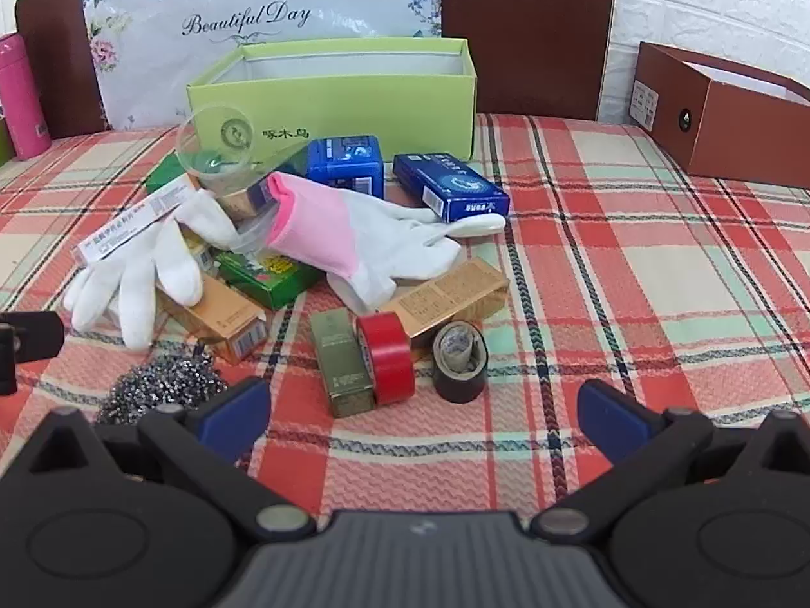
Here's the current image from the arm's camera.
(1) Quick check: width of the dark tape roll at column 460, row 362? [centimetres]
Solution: Approximately 2.8 cm
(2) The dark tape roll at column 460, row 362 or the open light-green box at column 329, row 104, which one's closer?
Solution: The dark tape roll
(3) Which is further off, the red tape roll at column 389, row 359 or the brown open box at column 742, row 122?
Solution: The brown open box
